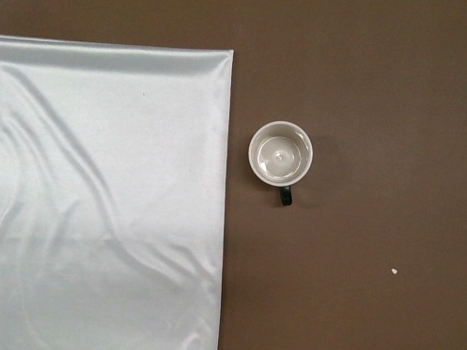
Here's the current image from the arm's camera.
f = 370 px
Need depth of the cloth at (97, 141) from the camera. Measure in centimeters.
approx. 62 centimeters
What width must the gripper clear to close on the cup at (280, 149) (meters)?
approx. 0.10 meters
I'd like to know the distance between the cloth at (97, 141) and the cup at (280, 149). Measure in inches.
approx. 12 inches
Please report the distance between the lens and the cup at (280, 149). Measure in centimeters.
approx. 62 centimeters
